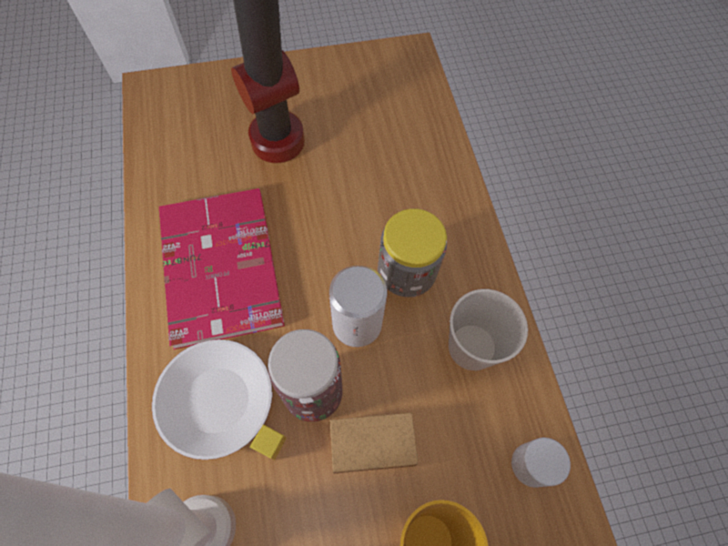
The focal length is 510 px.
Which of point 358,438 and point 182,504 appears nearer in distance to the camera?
point 182,504

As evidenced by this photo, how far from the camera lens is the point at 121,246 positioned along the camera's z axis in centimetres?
145.1

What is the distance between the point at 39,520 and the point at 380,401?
0.464 meters

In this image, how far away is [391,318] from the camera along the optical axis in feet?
2.292

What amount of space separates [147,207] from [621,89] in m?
1.636

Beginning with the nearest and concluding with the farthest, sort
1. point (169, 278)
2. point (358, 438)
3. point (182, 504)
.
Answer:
1. point (182, 504)
2. point (358, 438)
3. point (169, 278)

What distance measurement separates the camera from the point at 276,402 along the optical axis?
64.8 cm

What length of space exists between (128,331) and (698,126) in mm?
1818

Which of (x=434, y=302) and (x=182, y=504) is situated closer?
(x=182, y=504)

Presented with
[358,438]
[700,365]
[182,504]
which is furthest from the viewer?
[700,365]

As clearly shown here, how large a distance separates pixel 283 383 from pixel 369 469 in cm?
16.8

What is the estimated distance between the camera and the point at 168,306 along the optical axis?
681 millimetres

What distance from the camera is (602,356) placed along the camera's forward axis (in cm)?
134.5

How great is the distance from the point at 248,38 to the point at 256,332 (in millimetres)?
365

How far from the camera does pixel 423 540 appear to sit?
58.3 centimetres

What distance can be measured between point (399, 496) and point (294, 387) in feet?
0.703

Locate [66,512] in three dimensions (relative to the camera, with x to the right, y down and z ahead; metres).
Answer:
(-0.143, 0.115, 0.245)

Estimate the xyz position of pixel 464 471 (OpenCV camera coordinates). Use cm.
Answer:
(12.2, 24.1, 61.8)

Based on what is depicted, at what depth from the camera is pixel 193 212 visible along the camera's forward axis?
742 mm

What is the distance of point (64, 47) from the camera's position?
5.794 feet

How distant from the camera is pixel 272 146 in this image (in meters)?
0.773

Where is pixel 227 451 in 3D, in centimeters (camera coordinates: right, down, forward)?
(-16.1, 21.0, 59.9)

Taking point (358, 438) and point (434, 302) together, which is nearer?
point (358, 438)
